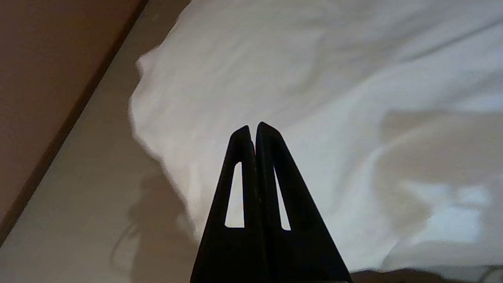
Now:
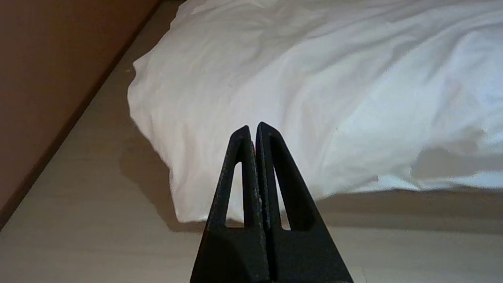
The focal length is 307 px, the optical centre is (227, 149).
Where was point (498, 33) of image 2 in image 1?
out of view
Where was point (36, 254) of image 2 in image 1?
[51, 235]
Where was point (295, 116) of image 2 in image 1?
[358, 184]
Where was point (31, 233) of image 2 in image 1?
[46, 210]
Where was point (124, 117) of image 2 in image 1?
hidden
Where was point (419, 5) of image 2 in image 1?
out of view
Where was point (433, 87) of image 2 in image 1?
out of view
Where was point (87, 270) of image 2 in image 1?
[101, 260]
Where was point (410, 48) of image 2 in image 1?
out of view
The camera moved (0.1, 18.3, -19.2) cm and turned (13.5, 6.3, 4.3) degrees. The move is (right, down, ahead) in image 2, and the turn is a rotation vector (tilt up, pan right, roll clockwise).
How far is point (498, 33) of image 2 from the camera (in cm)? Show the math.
Match in image 1: out of view, so can't triangulate
Estimated depth ≈ 53.6 cm
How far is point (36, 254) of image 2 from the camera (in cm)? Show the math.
Match in image 1: (51, 235)
Lens distortion: small
Without the rotation = (51, 235) rotated by (-13.5, -6.3, -4.3) degrees = (-10, 349)
Disparity in y = 349 - 254 = 95 px
Pixels from centre = 349 - 149 = 200 px
Depth = (focal length × move down - pixels from centre × move ahead) / disparity = (307 × 18.3 - 200 × (-19.2)) / 95 = (5618.1 - (-3840)) / 95 = 9458.1 / 95 = 99.6 cm
